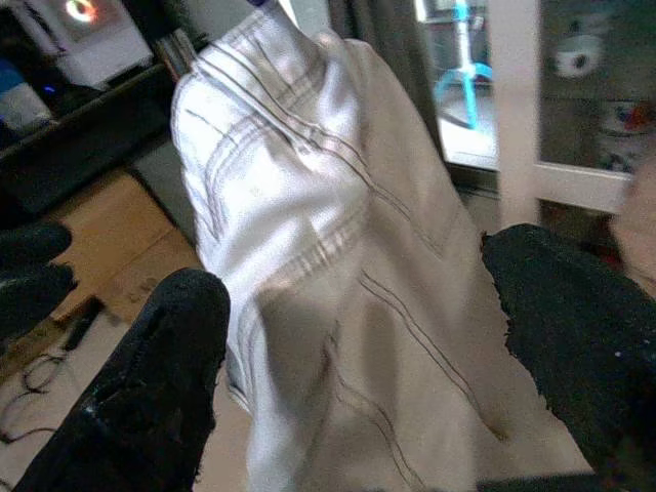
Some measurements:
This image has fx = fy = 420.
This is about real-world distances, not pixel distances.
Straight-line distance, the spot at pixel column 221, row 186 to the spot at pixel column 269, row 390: 7.3 centimeters.
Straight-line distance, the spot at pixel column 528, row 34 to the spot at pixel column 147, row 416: 58.3 centimeters.
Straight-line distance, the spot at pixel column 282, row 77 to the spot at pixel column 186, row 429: 13.0 centimeters.
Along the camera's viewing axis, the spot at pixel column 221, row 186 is 14.9 centimeters out.
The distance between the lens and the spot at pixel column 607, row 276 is 7.1 centimeters.
